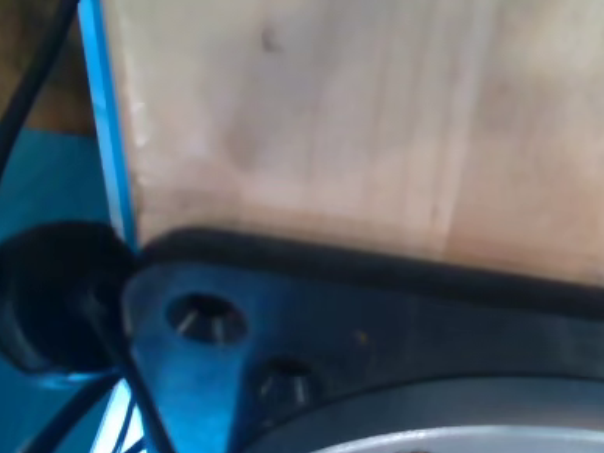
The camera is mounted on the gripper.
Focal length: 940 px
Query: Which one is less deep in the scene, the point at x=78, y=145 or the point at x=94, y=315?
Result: the point at x=94, y=315
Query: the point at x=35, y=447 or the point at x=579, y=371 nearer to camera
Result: the point at x=579, y=371
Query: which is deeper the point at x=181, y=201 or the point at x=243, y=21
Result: the point at x=181, y=201
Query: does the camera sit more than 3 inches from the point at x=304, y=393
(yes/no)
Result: yes
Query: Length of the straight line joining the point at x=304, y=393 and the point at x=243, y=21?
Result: ~2.4 inches
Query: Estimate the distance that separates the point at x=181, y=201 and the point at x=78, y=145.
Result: ~47.7 inches
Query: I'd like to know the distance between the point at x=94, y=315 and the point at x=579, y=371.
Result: ~2.7 inches
